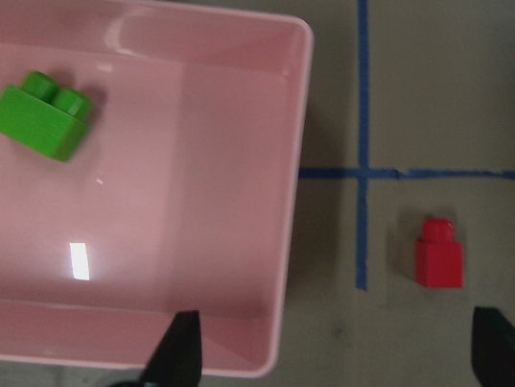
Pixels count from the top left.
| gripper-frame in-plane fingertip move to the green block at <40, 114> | left by 20.8 cm, up by 7.5 cm |
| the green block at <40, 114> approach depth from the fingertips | 17.9 cm |
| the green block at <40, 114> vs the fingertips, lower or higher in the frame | higher |
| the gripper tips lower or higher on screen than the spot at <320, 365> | higher |
